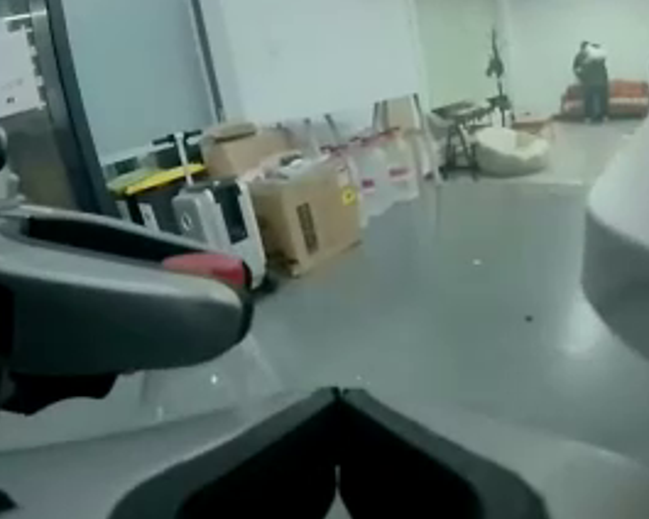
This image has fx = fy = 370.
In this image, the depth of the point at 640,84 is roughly 4520mm.
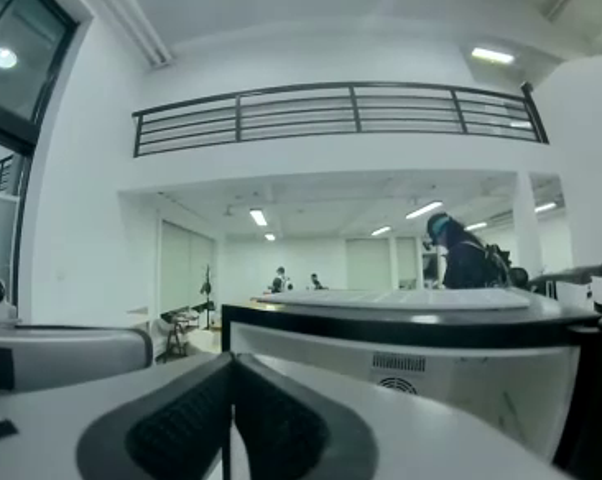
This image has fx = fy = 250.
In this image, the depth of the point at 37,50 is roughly 1301mm.
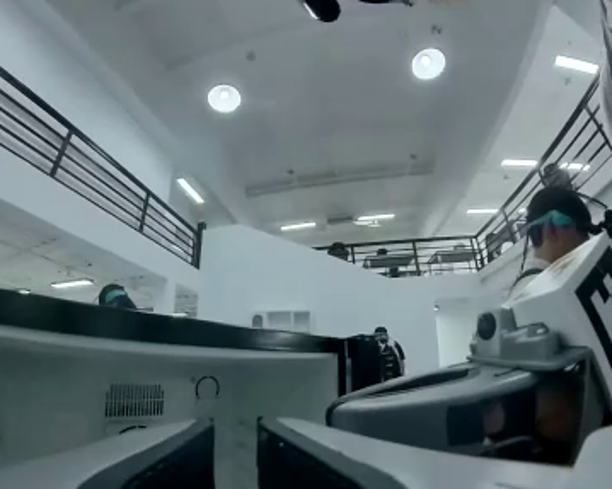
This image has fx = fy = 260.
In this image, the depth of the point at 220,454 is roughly 332mm.
